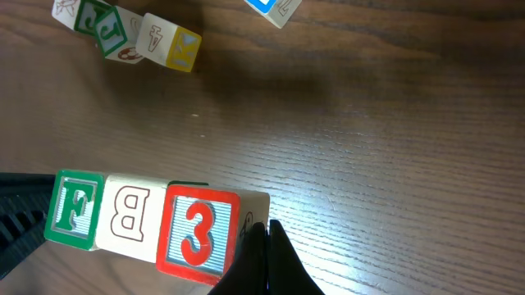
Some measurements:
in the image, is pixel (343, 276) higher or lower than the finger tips In the image, pixel (343, 276) appears lower than the finger tips.
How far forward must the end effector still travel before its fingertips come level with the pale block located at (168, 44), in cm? Something like 12.1 cm.
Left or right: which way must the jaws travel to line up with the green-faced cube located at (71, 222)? Left!
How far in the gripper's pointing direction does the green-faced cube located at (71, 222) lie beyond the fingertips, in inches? Around 0.5 in to go.
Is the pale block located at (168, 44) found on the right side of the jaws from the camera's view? no
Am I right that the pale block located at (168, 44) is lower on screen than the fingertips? No.
